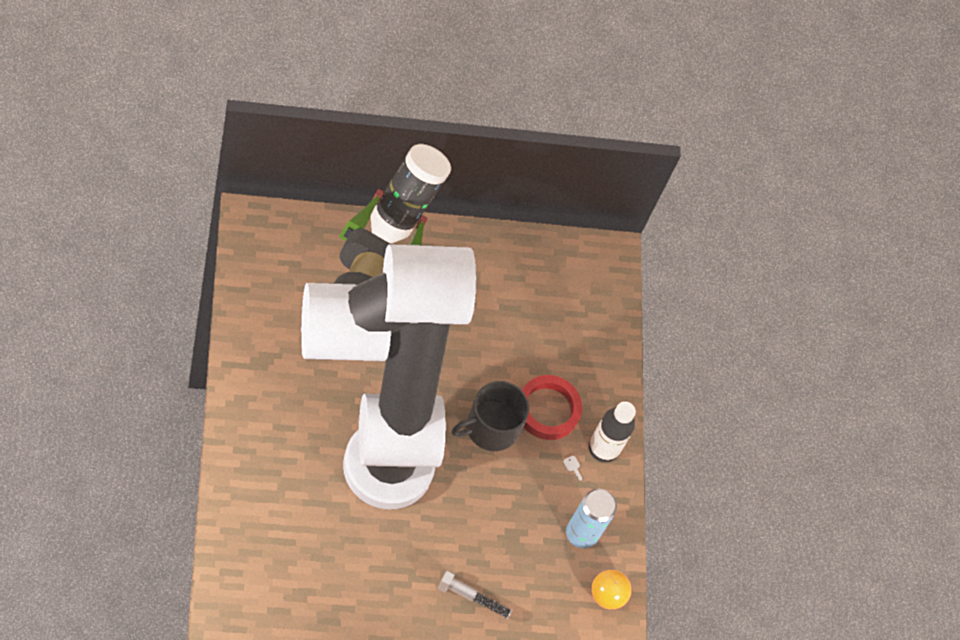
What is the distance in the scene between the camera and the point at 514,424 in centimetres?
360.5

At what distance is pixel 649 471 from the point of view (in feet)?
14.987

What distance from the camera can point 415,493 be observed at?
349.3cm

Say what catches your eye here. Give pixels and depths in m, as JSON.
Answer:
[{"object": "bottle", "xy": [409, 193], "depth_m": 3.439}, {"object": "can", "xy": [591, 518], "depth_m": 3.422}]

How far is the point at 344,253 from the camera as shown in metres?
3.355

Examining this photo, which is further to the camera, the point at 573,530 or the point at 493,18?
the point at 493,18

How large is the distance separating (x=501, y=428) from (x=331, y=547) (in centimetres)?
34.2

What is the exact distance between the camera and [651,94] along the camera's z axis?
4955mm

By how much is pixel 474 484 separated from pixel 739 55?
5.937ft

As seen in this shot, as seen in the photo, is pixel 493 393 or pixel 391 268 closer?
pixel 391 268

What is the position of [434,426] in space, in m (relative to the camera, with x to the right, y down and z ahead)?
(-0.068, 0.159, 3.358)

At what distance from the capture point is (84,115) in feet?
15.397

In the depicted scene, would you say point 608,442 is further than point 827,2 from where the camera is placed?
No

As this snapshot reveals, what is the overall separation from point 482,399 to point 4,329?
4.222 feet

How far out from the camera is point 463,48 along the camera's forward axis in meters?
4.922

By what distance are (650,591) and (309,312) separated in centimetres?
150.5

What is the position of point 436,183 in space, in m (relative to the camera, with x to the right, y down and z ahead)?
(-0.066, -0.208, 3.430)

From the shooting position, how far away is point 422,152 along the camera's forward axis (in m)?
3.442
